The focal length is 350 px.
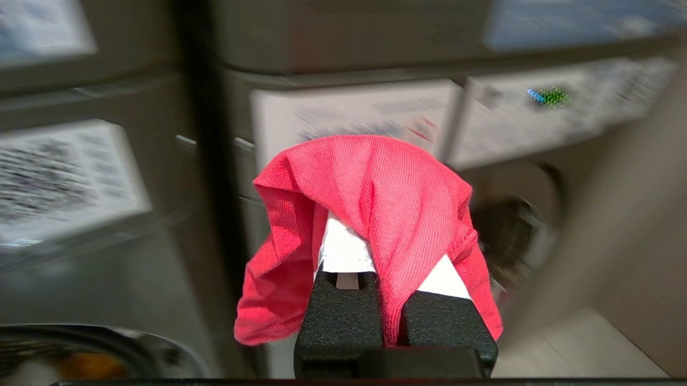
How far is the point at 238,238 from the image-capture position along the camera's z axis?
40.0 centimetres

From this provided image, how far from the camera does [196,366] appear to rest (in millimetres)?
477

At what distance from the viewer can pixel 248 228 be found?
37.5 centimetres

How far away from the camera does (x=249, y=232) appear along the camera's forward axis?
37.8cm

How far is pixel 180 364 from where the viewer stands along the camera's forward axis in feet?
1.531

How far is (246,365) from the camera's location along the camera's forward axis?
538 mm

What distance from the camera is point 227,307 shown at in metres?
0.441
